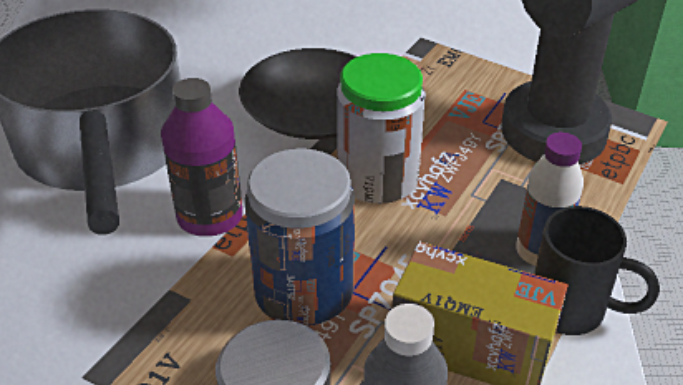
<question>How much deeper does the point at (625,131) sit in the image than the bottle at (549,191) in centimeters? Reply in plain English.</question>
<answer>The point at (625,131) is farther from the camera than the bottle at (549,191) by 20.4 centimeters.</answer>
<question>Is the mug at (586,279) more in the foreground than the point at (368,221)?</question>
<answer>yes</answer>
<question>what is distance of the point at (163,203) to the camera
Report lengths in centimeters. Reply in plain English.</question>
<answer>From the lens, the point at (163,203) is about 84.4 centimeters away.</answer>
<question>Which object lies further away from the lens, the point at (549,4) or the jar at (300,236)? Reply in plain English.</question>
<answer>Between the point at (549,4) and the jar at (300,236), the one lying at greater depth is the point at (549,4).</answer>
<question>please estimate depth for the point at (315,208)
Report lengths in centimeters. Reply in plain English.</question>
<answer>From where the picture was taken, the point at (315,208) is about 64.9 centimeters away.</answer>
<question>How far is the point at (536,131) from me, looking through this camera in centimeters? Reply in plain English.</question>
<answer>The depth of the point at (536,131) is 86.6 centimeters.</answer>
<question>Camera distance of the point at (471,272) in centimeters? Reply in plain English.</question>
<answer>Relative to the camera, the point at (471,272) sits at a depth of 67.4 centimeters.</answer>
